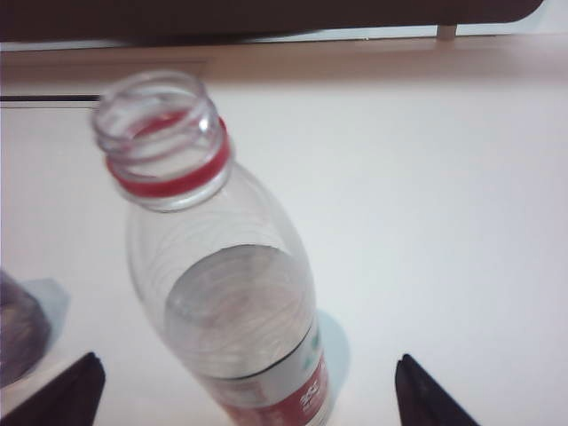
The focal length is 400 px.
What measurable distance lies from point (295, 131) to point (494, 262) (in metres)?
0.238

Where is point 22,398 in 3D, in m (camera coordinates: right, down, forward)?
(-0.192, 0.135, 0.289)

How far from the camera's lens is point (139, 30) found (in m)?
0.591

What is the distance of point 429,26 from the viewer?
0.546 metres

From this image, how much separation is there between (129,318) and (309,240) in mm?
157

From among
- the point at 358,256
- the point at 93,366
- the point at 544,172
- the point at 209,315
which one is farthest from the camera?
the point at 544,172

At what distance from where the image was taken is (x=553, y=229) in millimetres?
322

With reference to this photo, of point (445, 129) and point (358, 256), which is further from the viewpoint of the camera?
point (445, 129)

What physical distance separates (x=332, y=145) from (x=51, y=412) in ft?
1.214

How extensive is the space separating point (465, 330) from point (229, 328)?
0.203m

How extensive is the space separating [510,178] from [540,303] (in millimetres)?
123

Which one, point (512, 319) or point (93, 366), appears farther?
point (512, 319)

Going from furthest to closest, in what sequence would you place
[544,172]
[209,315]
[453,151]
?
[453,151] → [544,172] → [209,315]

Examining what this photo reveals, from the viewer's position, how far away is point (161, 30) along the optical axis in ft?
1.919

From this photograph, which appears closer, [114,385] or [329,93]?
[114,385]

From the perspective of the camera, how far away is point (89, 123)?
0.506m

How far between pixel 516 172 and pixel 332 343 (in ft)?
0.755

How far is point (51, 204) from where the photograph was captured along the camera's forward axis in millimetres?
417

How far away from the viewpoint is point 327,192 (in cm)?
38.0

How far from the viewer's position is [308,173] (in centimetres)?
40.0

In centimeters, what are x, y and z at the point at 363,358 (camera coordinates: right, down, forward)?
(5.1, 10.0, 27.6)

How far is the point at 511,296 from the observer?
0.952ft

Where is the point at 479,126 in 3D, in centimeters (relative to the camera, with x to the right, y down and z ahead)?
(19.3, -8.7, 41.1)
